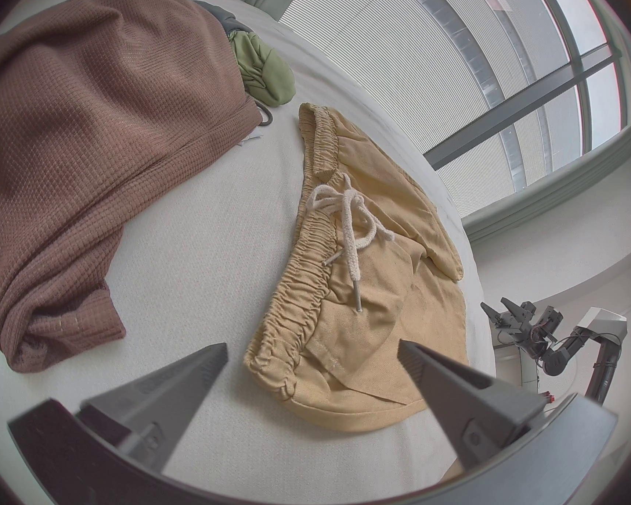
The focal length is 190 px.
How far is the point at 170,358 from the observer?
0.229 ft

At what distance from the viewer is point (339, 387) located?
111 millimetres

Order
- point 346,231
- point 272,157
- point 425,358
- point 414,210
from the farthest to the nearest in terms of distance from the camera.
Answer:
point 414,210, point 272,157, point 346,231, point 425,358

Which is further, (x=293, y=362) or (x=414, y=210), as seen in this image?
(x=414, y=210)

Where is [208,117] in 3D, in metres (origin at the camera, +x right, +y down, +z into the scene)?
(-0.073, -0.093, 0.102)

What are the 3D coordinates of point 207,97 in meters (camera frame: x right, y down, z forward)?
(-0.074, -0.106, 0.096)

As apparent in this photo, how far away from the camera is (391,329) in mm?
140

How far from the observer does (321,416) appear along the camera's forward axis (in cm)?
9.2

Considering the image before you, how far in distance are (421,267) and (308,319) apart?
0.243 m

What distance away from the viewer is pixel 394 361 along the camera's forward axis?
0.568 ft

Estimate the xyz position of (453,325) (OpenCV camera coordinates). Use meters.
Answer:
(0.280, 0.149, 0.324)

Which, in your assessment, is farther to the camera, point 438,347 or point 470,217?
point 470,217

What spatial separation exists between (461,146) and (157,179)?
64.18 inches

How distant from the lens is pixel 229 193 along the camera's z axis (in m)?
0.125

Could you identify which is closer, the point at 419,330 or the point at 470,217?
the point at 419,330

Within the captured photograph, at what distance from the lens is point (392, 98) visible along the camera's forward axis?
0.940 metres

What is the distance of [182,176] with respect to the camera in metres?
0.088

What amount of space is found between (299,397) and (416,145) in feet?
5.287

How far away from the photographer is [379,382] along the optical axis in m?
0.149

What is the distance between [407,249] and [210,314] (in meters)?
0.193

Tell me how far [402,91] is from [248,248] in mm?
1379

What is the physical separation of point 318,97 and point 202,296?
375mm

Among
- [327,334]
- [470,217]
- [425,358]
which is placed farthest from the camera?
[470,217]
